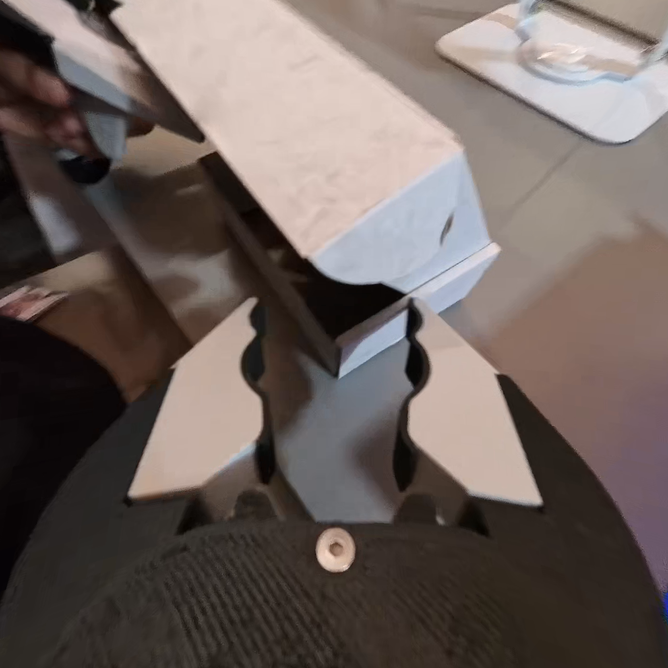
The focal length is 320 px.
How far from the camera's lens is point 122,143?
0.178 metres

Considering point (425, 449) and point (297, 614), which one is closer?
point (297, 614)

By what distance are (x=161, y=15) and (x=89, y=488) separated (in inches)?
7.04

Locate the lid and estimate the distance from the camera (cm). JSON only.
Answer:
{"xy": [285, 106], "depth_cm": 10.2}

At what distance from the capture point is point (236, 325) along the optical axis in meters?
0.109

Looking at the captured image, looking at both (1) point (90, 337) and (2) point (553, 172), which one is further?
(1) point (90, 337)

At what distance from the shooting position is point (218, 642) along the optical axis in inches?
1.67

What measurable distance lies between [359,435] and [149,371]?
205mm

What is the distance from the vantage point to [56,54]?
0.460ft

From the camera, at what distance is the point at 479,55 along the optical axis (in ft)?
1.113

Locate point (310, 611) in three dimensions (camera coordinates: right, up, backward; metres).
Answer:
(-0.003, -0.037, -0.045)

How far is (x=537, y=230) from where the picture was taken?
0.800 ft

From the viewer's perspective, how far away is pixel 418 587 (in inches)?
1.84

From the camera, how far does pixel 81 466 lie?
0.068 m

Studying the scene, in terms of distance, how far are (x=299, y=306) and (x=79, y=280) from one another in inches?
11.20

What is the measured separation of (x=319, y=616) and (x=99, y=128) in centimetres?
23.6

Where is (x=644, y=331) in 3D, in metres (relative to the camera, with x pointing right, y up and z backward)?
(0.203, 0.002, -0.209)

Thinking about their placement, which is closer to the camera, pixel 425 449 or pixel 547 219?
pixel 425 449
